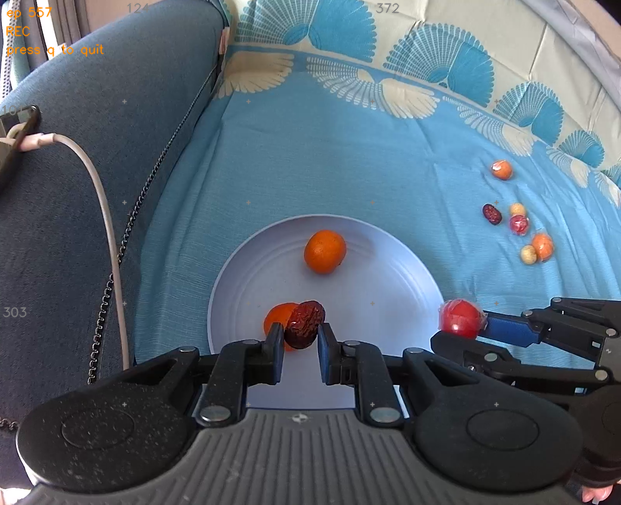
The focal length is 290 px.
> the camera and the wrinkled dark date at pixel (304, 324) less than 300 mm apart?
yes
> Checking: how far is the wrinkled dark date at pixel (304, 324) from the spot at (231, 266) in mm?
104 mm
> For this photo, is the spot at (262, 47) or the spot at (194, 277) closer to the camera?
the spot at (194, 277)
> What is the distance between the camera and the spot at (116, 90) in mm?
179 mm
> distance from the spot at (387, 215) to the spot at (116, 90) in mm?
309 mm
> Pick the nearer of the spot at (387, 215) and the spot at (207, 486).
the spot at (207, 486)
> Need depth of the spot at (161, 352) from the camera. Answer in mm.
186 mm
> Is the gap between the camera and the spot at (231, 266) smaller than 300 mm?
yes
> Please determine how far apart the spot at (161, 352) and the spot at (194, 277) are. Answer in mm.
68 mm
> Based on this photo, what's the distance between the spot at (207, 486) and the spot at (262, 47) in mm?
589 mm
